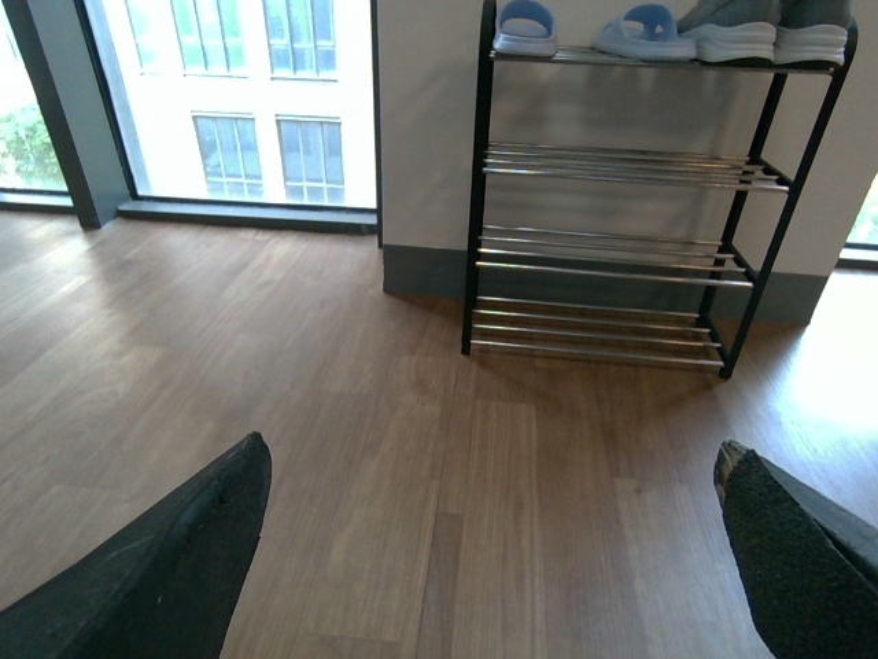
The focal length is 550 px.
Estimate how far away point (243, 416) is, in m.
0.879
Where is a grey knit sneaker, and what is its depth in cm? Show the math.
Position in the image: (730, 30)
Opposite edges: (679, 30), (775, 30)
Size in the image = 775 - 679 = 96 px
Physical size ≈ 12.8 cm
Depth = focal length × physical size / size in the image = 550 × 12.8 / 96 = 73.3 cm
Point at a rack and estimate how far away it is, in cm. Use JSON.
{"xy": [690, 339], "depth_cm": 106.6}
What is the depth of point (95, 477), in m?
0.770
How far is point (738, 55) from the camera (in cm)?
70.5
